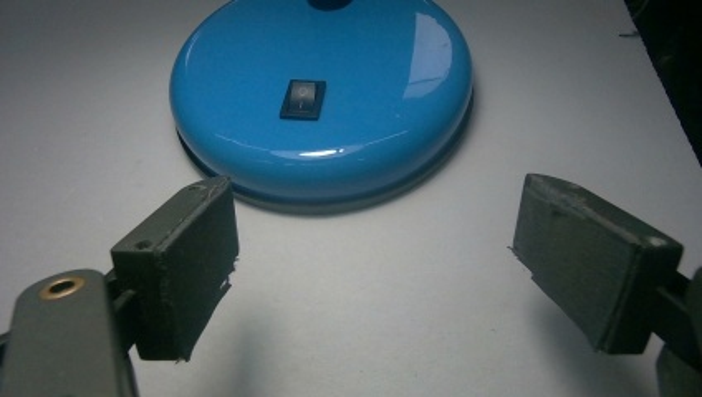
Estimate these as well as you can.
What's the camera depth reading for the black switch located at column 302, row 98? Reply in plain English.
0.140 meters, roughly.
What's the camera depth reading for the point at column 265, row 215? Reply in plain English.
0.143 meters, roughly.
What's the camera depth reading for the point at column 249, row 45? Reply in plain English.
0.161 meters, roughly.
